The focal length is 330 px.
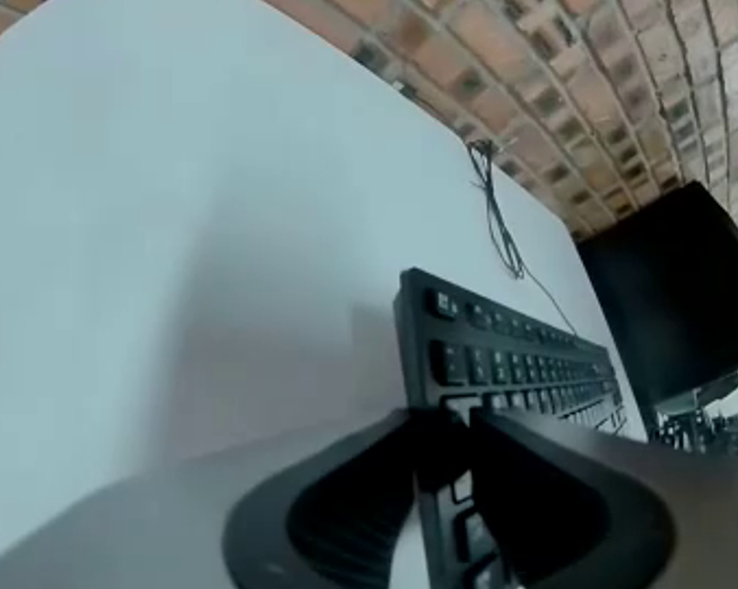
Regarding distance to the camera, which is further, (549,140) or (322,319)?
(549,140)

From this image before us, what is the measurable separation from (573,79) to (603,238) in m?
0.455

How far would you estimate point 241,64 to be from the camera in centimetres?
21.0

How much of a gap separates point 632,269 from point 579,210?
18.0cm

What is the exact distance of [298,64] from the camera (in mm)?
253

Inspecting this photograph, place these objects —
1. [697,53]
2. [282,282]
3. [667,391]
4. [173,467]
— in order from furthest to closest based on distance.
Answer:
[667,391] > [697,53] > [282,282] > [173,467]

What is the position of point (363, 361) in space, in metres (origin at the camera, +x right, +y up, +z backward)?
(-0.003, -0.037, -0.184)

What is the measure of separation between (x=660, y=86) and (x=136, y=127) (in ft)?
2.021

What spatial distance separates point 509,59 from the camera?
1.033 feet

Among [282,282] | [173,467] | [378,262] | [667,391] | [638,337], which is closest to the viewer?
[173,467]

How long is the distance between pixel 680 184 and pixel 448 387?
81.2 cm

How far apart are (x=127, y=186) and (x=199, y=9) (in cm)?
18.8

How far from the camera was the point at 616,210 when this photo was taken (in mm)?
594

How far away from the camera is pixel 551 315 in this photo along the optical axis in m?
0.369

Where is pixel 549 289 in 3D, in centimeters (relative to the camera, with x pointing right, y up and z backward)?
(24.1, 0.3, -40.1)

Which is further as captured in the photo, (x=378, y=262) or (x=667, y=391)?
(x=667, y=391)

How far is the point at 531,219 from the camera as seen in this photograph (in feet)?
1.573

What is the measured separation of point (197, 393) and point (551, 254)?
1.656ft

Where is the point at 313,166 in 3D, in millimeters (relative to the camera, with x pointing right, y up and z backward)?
(-40, 87, -219)

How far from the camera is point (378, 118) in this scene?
0.302 metres

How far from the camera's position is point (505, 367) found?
128mm

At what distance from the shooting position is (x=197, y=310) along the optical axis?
0.141 m

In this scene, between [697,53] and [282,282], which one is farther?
[697,53]
